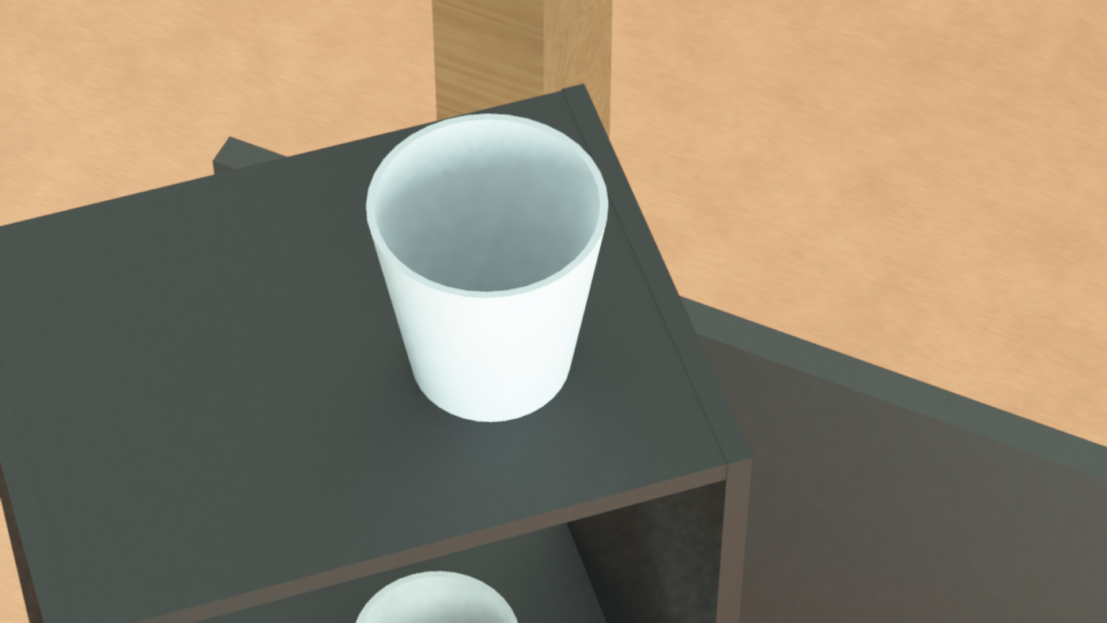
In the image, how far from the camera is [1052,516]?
168.9 cm

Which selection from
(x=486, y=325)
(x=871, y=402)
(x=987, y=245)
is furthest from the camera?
(x=987, y=245)

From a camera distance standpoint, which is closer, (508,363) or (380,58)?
(508,363)

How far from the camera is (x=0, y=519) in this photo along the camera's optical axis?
2.891 meters

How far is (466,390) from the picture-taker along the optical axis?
1249mm

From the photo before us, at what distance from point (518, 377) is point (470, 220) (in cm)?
7.2

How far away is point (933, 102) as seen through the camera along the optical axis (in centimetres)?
320.5

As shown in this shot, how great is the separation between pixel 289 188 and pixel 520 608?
32.3 centimetres

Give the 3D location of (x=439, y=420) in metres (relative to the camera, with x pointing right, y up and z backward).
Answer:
(-0.045, -0.043, -1.268)

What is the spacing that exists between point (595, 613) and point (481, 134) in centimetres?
40.2

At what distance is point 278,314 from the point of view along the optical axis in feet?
4.270

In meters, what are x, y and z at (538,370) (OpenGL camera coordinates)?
(-0.006, -0.023, -1.244)

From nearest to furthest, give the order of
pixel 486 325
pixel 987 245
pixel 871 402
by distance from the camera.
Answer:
pixel 486 325 → pixel 871 402 → pixel 987 245

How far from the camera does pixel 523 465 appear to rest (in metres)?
1.255

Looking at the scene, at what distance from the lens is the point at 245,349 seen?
1.290 m

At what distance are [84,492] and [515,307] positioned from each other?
18.9cm

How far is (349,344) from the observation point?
1292 mm

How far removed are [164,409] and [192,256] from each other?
78mm

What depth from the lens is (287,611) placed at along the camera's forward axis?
1581mm

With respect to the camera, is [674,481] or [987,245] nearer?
[674,481]

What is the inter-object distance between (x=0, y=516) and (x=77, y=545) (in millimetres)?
1694

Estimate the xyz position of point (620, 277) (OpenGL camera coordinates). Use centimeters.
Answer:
(2.7, 1.4, -131.3)
